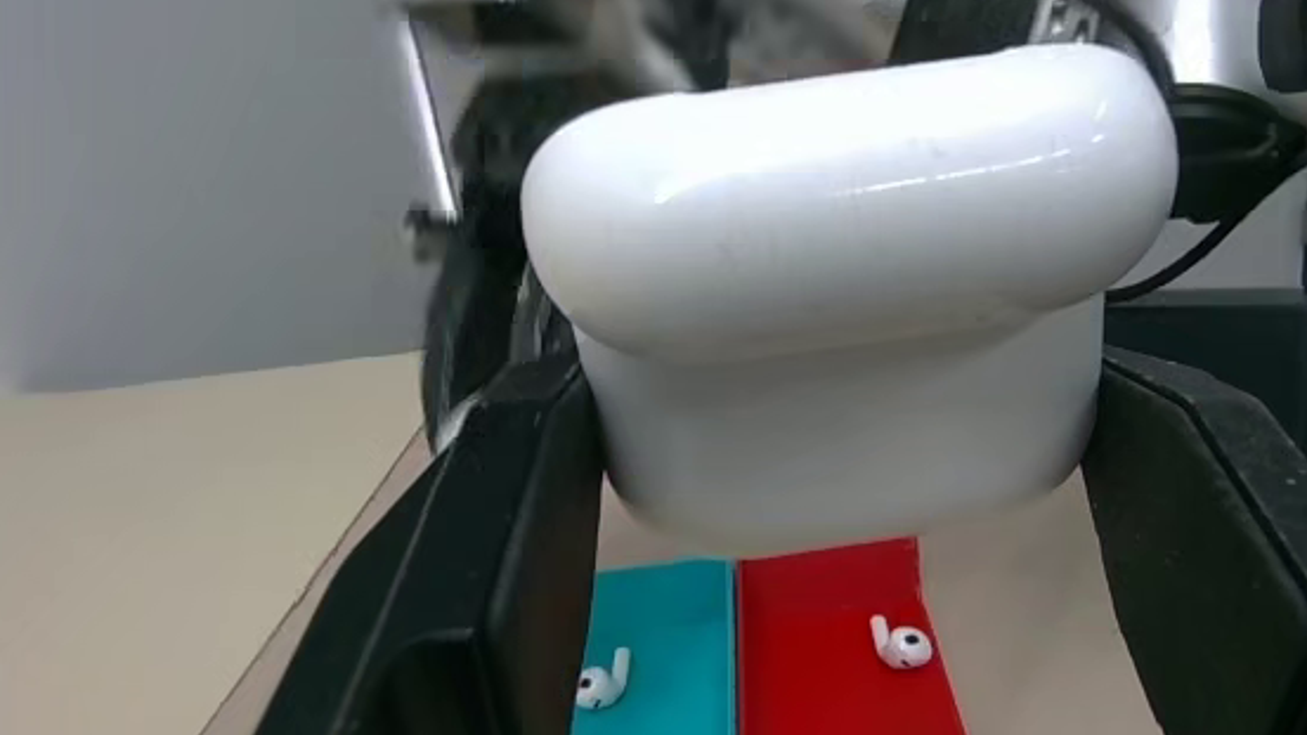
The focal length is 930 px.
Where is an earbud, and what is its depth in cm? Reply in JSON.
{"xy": [904, 648], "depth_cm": 32.4}
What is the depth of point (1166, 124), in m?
0.07
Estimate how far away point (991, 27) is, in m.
0.29
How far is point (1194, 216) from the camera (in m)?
0.34
